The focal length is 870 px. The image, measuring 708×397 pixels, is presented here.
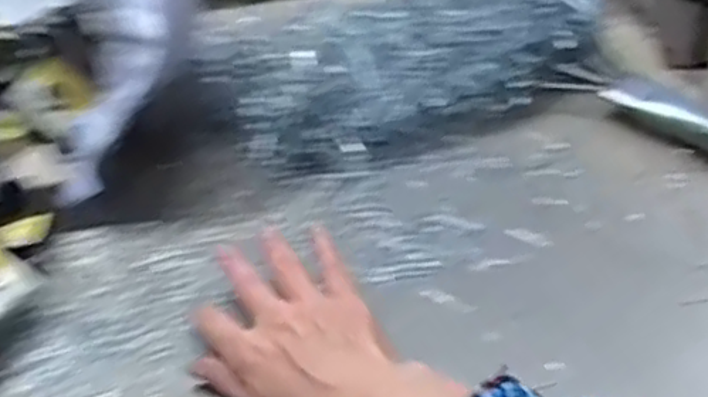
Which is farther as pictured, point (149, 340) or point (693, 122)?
point (693, 122)

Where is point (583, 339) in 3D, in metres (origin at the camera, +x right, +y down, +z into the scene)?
(0.137, 0.084, 0.508)

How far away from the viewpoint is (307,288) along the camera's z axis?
1.613ft

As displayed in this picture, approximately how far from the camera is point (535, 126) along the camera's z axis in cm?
62.4

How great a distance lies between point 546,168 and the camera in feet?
1.959

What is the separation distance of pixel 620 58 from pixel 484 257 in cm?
26.8

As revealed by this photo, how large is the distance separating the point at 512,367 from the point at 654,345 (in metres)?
0.085

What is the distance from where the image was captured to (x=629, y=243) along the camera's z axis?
21.82 inches

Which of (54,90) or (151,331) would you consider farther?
(54,90)

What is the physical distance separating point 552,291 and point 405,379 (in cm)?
15.0

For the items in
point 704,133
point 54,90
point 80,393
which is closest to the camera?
point 80,393

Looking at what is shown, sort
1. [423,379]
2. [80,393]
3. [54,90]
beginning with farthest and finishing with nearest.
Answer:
[54,90] → [80,393] → [423,379]

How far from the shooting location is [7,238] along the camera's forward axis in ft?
1.883

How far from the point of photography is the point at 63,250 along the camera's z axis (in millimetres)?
594

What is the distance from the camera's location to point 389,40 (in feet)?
2.046

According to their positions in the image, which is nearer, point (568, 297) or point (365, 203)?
point (568, 297)

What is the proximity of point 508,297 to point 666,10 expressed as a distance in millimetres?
301

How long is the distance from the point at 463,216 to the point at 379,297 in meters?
0.089

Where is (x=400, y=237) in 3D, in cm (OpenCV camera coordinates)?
(3.2, 2.6, 58.4)

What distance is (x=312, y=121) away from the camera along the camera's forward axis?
0.607 m

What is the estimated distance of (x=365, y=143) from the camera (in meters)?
0.617

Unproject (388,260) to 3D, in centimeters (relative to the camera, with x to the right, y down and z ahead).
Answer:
(2.3, 4.1, 56.9)

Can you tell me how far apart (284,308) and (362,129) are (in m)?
0.184
